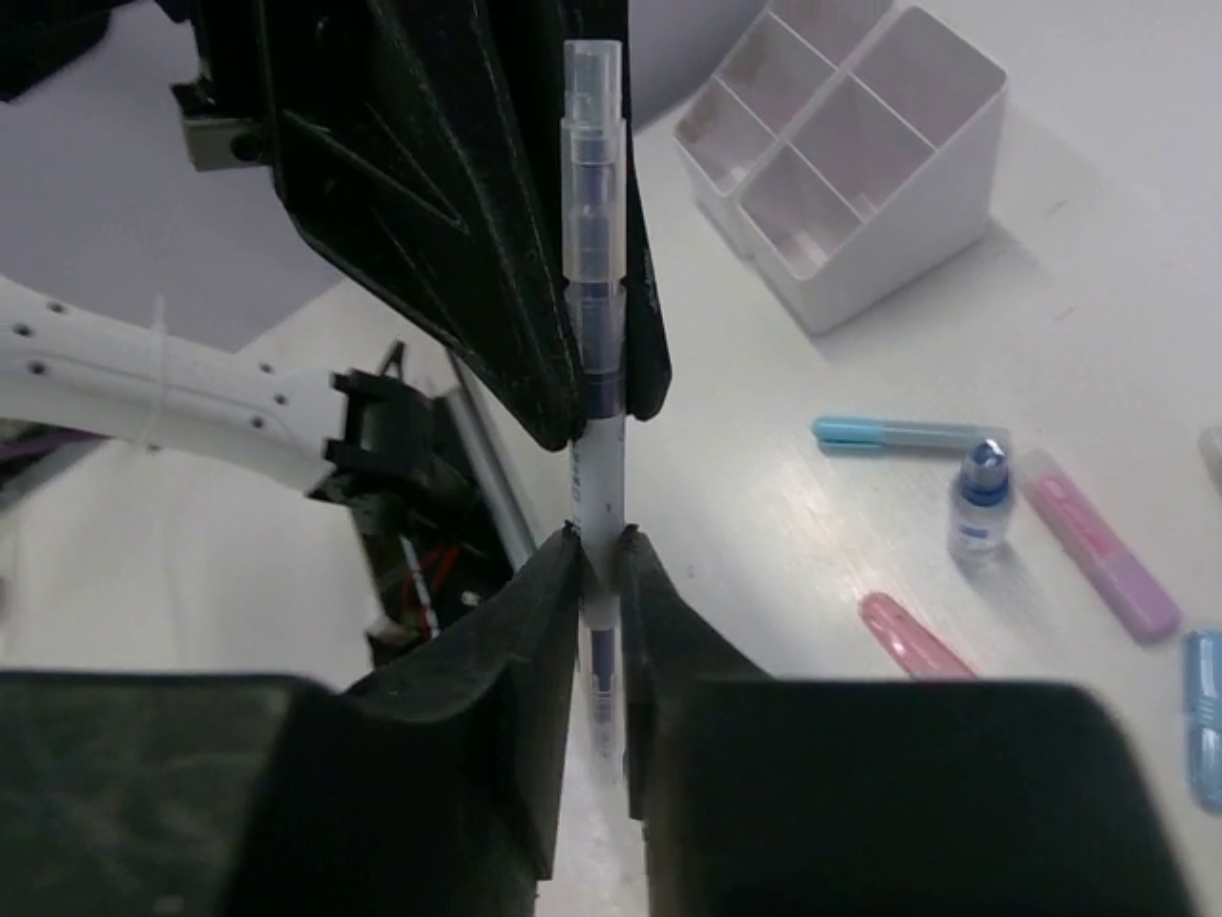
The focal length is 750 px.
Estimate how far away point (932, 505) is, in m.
0.463
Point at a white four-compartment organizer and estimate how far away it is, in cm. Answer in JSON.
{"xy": [842, 138], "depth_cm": 50.9}
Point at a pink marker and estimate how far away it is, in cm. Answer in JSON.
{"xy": [1135, 597], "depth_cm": 39.2}
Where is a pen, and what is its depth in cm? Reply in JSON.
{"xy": [842, 434], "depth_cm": 48.6}
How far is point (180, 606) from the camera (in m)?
0.645
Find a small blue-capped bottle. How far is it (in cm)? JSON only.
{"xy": [982, 495], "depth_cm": 35.9}
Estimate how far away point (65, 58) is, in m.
0.204
